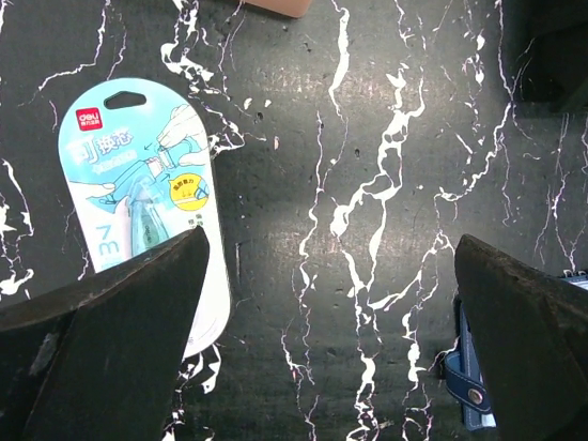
1. Work out how far left or right the card holder at (466, 388) is from the claw.
1: 88 millimetres to the left 2: 88 millimetres to the right
2
2. In this picture, how far from the camera is the card holder at (466, 388)?
1: 975 millimetres 2: 514 millimetres 3: 271 millimetres
3
